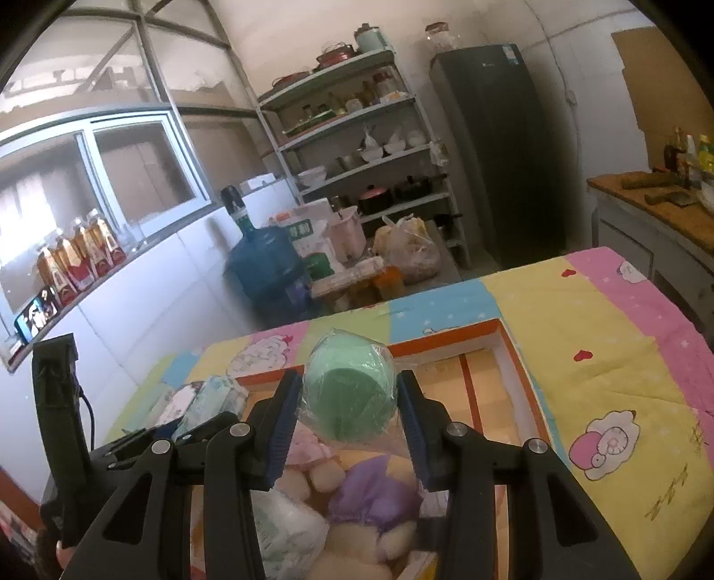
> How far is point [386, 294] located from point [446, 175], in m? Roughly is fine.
1.13m
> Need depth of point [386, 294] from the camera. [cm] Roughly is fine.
93cm
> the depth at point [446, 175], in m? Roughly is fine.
1.55m
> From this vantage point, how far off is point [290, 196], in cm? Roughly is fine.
173cm
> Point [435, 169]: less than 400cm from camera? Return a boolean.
true
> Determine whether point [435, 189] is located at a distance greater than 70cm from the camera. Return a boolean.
true
